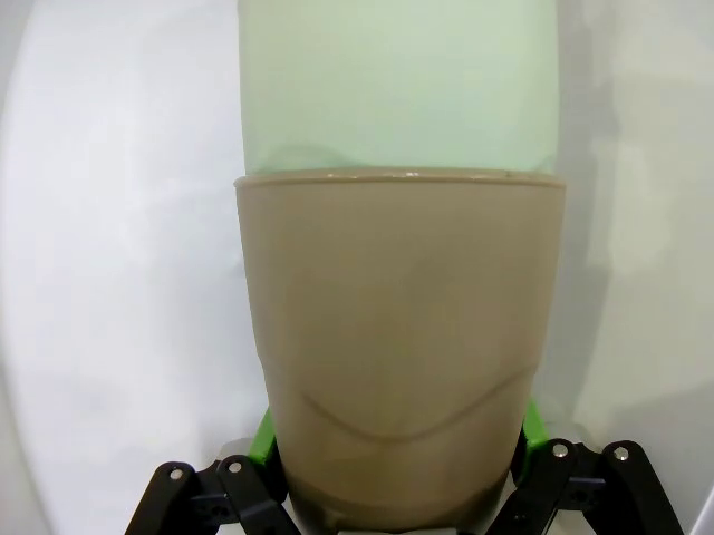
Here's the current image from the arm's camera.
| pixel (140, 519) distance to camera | 7.1 centimeters |
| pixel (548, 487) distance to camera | 7.7 centimeters |
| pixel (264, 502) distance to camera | 8.1 centimeters |
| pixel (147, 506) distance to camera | 7.5 centimeters |
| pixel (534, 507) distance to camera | 7.2 centimeters |
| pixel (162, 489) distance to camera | 8.0 centimeters |
